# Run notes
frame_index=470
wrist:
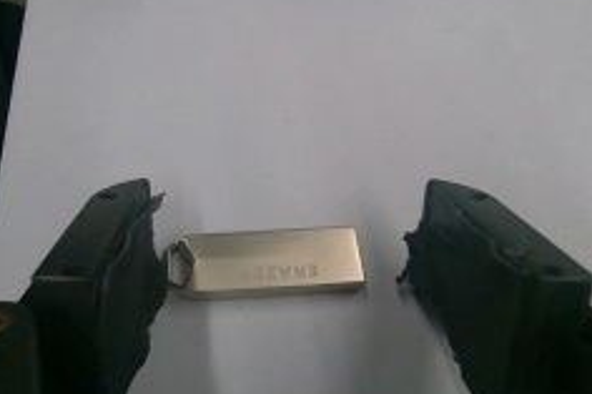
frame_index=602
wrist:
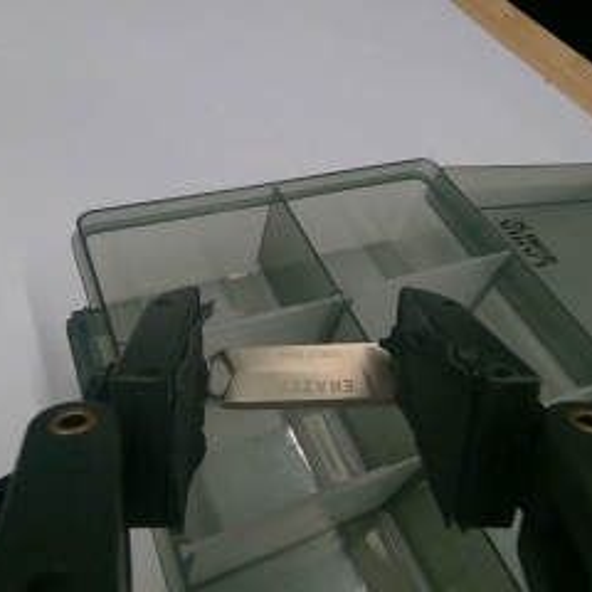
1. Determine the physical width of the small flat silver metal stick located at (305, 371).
1.0 cm.
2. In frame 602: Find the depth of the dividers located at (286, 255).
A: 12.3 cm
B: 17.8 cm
B
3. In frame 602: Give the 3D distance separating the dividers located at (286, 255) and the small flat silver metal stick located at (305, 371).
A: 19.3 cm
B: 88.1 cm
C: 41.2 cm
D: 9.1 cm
D
